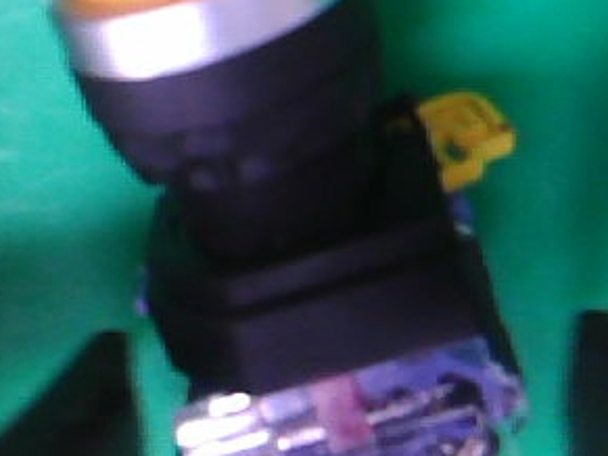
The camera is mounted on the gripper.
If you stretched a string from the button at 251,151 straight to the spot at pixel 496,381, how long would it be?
3.6 centimetres
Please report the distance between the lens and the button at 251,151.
9.3 centimetres
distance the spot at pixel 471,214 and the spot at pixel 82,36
5.9 centimetres
